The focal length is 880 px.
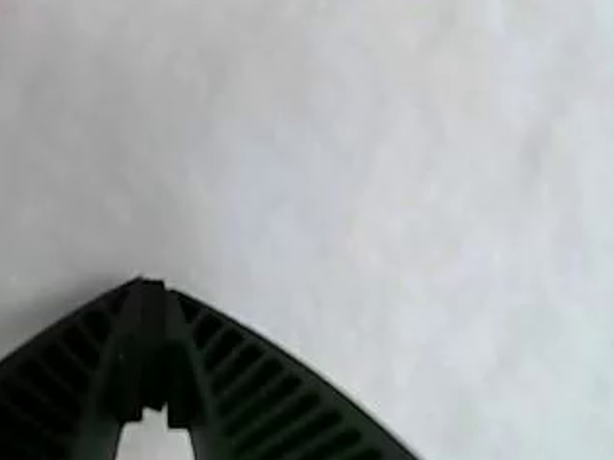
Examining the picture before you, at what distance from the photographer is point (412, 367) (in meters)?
0.132

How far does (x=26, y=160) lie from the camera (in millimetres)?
121

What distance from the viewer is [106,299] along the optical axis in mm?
120

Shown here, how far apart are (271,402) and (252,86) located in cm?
4.4

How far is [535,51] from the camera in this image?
0.124 metres

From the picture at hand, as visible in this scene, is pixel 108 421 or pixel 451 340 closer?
pixel 108 421

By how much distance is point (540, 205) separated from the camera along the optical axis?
129mm

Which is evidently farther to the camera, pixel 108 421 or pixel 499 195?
pixel 499 195

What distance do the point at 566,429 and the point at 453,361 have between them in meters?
0.020

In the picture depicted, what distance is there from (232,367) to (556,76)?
60mm

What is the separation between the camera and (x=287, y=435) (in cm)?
9.8

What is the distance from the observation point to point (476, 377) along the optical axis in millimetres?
133

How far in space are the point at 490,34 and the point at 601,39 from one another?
0.015m

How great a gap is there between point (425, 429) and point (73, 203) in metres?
0.061

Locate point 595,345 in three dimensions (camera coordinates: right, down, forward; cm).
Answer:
(4.1, 1.7, 13.4)

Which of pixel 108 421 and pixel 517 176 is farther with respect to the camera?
pixel 517 176

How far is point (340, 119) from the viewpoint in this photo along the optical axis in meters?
0.124

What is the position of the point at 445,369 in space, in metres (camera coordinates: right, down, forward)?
(0.020, 0.020, 0.133)

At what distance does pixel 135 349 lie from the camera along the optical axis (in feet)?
0.367

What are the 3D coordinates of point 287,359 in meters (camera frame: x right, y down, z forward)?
(-0.002, 0.016, 0.110)

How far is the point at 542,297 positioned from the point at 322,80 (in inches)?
1.75
